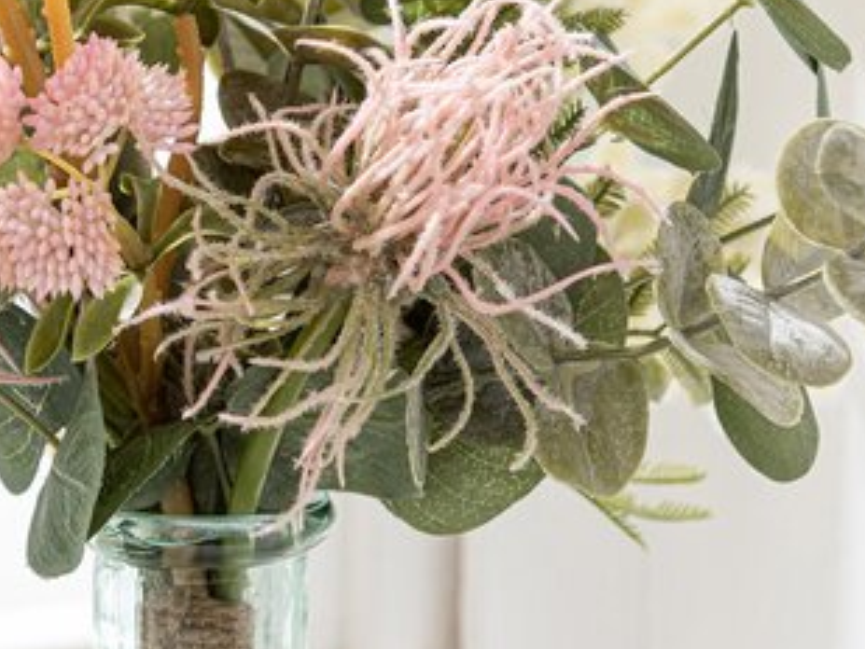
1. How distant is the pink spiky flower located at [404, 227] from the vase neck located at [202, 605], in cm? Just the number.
12.4
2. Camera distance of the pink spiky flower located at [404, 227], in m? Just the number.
0.702
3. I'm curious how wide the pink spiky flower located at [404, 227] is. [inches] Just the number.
4.1
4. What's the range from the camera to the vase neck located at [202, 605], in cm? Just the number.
78.3
